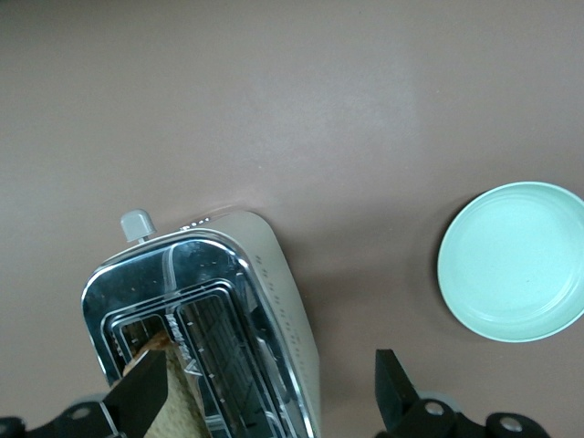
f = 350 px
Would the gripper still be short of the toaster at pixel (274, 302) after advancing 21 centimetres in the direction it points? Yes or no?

No

